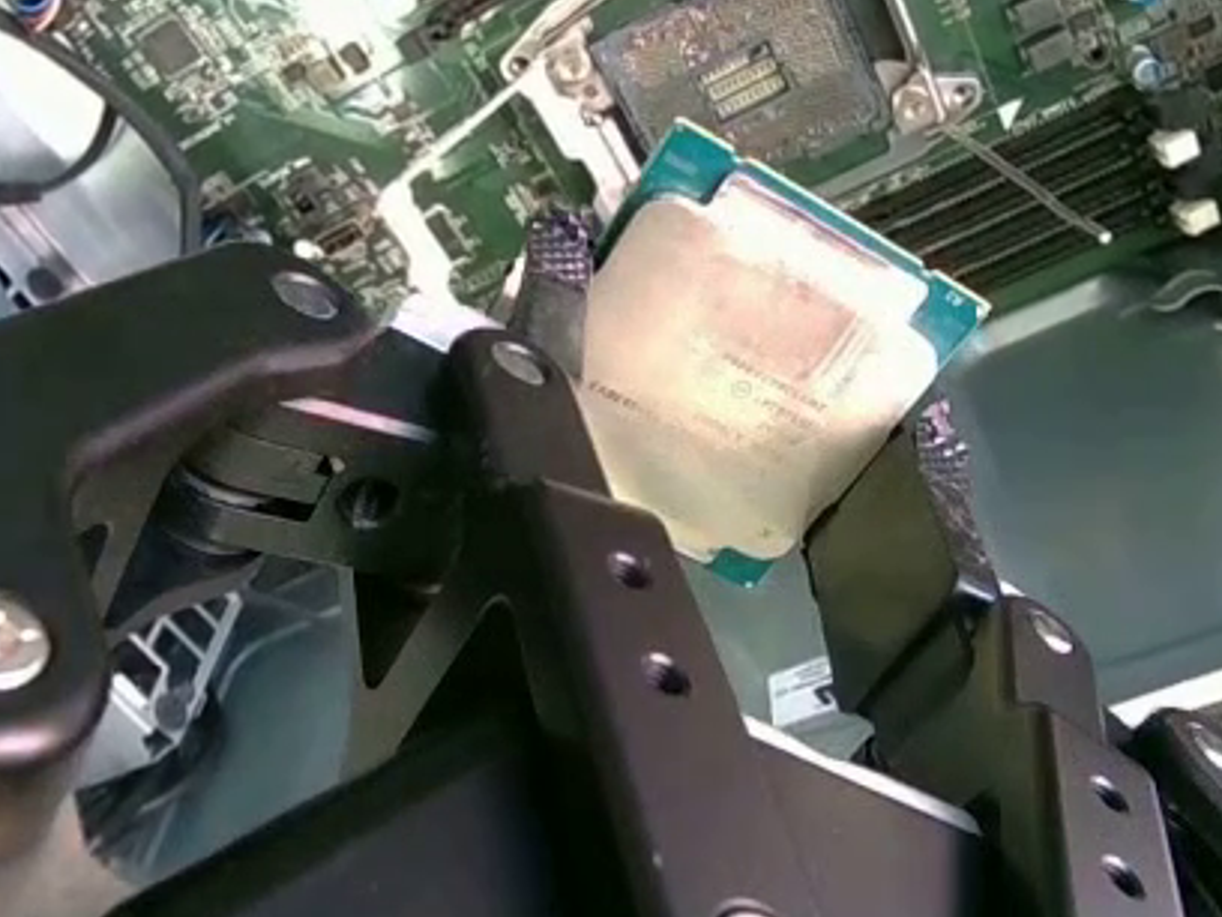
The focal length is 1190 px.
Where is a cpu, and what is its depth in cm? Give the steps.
Location: (765, 355)
Edge pixels: (594, 277), (874, 451)
Size in pixels = √((874 - 594)² + (451 - 277)²) = 330 px
Real size ≈ 4.2 cm
Distance from the camera = focal length × real size / size in pixels = 1190 × 4.2 / 330 = 15.1 cm
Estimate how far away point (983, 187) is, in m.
0.304
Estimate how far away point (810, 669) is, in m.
0.262
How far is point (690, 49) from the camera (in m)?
0.285
